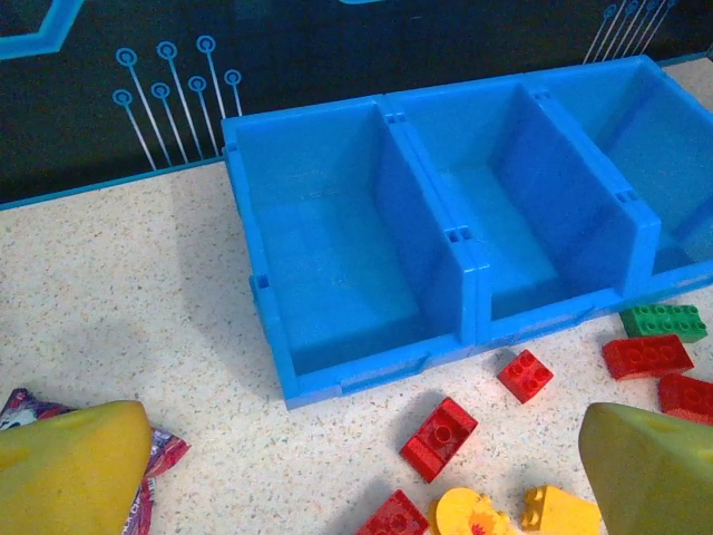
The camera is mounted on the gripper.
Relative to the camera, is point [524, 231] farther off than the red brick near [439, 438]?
yes
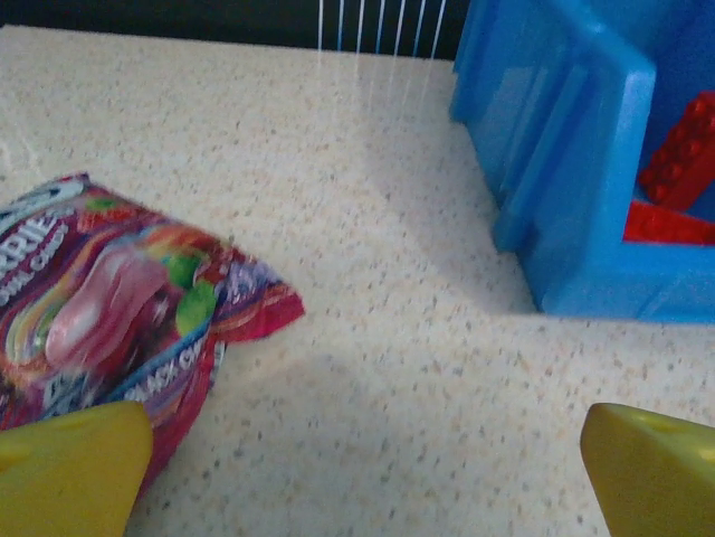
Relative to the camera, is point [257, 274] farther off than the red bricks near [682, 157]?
no
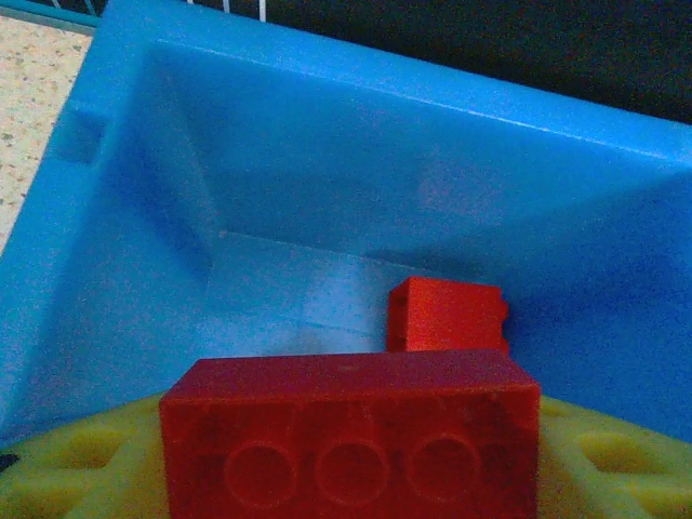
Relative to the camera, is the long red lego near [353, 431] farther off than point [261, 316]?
no
